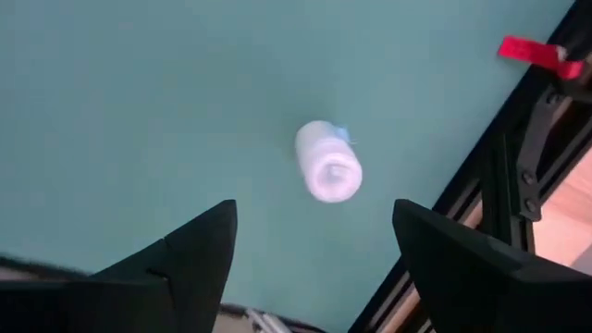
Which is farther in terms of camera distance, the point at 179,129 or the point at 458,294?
the point at 179,129

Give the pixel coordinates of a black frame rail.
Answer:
(518, 185)

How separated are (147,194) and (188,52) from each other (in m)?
0.115

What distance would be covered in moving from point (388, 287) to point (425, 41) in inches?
8.09

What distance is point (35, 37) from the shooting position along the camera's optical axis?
186mm

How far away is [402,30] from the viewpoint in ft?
0.627

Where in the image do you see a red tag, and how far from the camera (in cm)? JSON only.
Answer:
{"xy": [536, 54], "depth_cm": 18.8}

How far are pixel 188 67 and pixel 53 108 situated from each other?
0.100m

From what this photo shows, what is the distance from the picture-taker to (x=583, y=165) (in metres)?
0.217

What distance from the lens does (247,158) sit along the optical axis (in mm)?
224

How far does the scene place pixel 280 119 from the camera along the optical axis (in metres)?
0.212

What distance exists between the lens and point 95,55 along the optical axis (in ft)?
0.627

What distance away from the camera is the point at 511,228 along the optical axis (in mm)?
158

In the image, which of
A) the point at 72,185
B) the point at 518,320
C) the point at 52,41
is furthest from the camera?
the point at 72,185

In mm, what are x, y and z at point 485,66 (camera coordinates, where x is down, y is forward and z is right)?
(-67, 201, 129)

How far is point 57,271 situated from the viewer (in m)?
0.260

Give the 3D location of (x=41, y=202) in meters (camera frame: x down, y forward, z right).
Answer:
(0.029, 0.234, -0.199)

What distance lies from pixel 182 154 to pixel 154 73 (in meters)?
0.059

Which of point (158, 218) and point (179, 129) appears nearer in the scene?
point (179, 129)
